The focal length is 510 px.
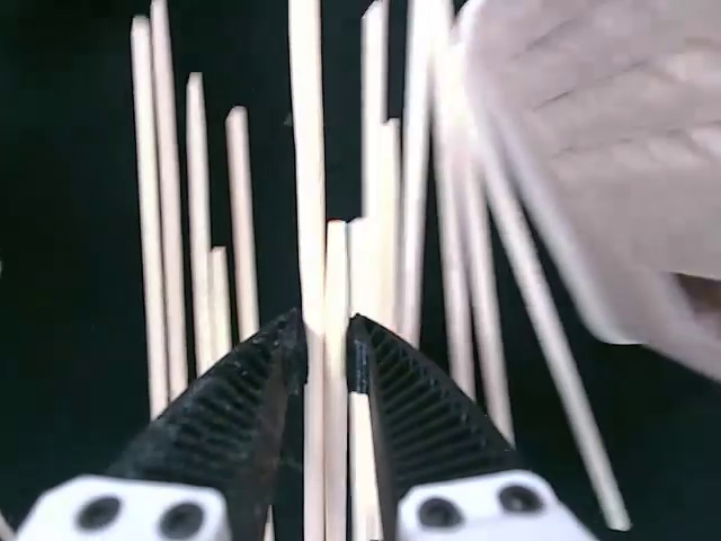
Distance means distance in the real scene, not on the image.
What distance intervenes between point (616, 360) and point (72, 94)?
0.216 meters

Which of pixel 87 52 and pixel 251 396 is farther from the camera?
pixel 87 52

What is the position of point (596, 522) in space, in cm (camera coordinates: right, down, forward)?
(9.7, 10.3, 20.4)

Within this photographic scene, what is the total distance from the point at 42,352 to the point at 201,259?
2.55 inches

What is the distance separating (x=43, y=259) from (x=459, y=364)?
0.499 feet

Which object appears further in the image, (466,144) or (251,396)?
(466,144)

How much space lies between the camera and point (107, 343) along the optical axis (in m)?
0.183

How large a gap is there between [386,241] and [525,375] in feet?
0.243

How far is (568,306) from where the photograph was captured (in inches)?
7.54

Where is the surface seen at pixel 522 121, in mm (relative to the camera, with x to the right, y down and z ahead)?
(57, -48, 175)

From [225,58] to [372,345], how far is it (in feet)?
0.370

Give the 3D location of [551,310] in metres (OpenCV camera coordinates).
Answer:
(0.074, 0.018, 0.191)

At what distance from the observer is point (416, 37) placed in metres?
0.175

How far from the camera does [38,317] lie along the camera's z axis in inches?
7.08

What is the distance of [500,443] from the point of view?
8.9 cm

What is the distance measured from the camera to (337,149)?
17.8 cm

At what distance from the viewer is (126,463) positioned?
3.24 inches

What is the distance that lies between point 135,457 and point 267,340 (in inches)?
1.57

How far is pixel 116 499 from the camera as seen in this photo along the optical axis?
74 mm

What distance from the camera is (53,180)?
0.174 m

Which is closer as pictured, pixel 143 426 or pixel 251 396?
pixel 251 396
